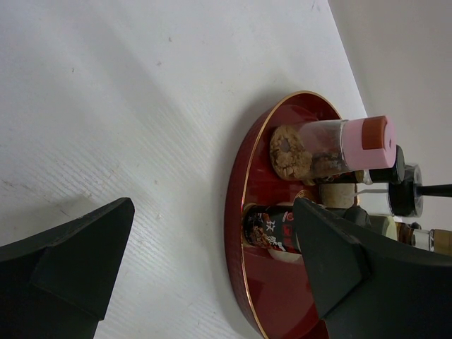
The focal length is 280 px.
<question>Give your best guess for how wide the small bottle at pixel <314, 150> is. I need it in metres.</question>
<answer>0.053 metres or so.</answer>
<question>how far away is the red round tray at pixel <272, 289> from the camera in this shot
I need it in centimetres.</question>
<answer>The depth is 28.5 centimetres.</answer>
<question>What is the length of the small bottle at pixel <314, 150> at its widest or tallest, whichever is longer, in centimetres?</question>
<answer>About 11.2 centimetres, I think.</answer>
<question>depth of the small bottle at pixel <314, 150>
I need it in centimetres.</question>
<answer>26.4 centimetres from the camera.</answer>
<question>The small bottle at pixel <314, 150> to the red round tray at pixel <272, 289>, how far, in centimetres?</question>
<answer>Around 15.0 centimetres.</answer>
